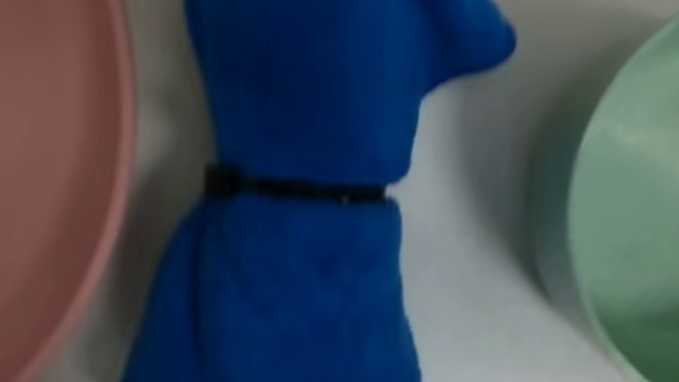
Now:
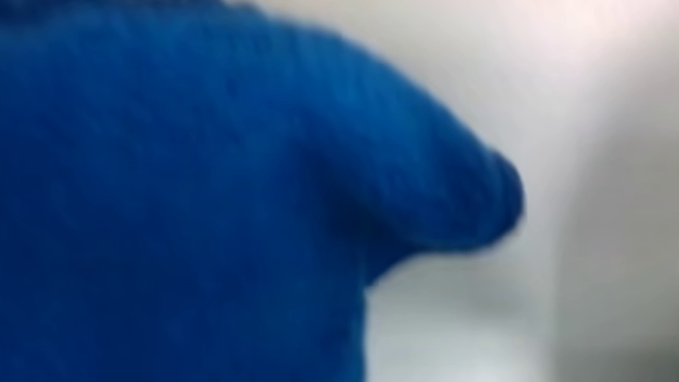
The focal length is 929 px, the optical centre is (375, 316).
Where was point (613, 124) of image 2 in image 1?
[600, 11]
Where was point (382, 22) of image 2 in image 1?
out of view
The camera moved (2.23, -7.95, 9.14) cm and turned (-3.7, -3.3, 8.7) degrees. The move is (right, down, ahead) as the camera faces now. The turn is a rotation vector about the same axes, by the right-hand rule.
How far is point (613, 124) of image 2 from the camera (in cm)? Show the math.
In image 1: (600, 11)
Lens distortion: small
Without the rotation = (600, 11) rotated by (3.7, 3.3, -8.7) degrees = (608, -98)
Parallax in y = -98 - 124 = -222 px
Pixels from centre = -98 - 316 = -414 px
Depth = (focal length * move down - pixels from centre * move ahead) / parallax = (929 * (-7.95) - (-414) * 9.14) / (-222) = (-7385.55 - (-3783.96)) / (-222) = -3601.59 / (-222) = 16.2 cm
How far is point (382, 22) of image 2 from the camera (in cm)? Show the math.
In image 1: out of view, so can't triangulate
Estimated depth ~ 15.9 cm
